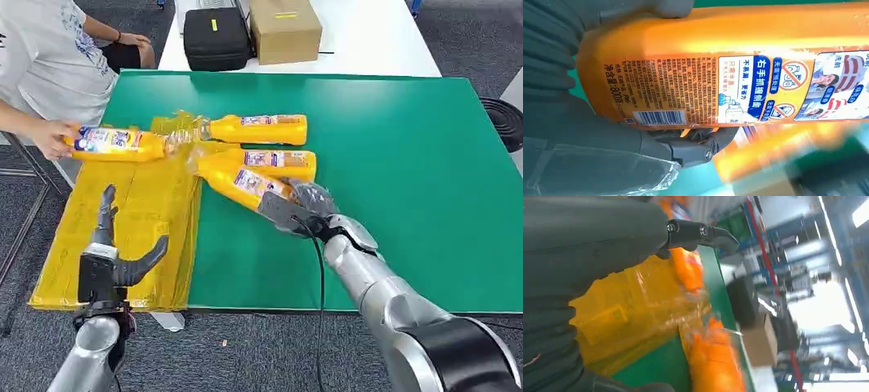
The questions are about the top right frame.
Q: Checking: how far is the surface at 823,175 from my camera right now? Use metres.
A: 0.547m.
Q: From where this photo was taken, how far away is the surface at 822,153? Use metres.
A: 0.507m.
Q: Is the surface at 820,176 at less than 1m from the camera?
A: Yep.
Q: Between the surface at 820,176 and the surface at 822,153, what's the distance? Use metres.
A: 0.102m.
